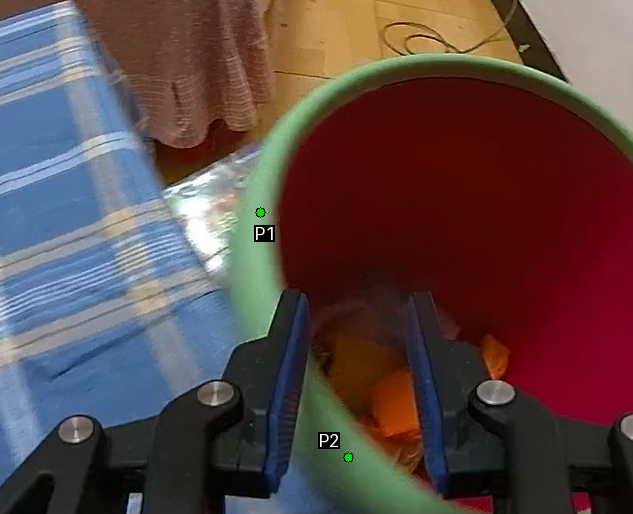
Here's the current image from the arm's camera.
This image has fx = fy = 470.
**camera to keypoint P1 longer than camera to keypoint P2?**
Yes

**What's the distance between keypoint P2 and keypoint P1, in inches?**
Around 3.3 inches.

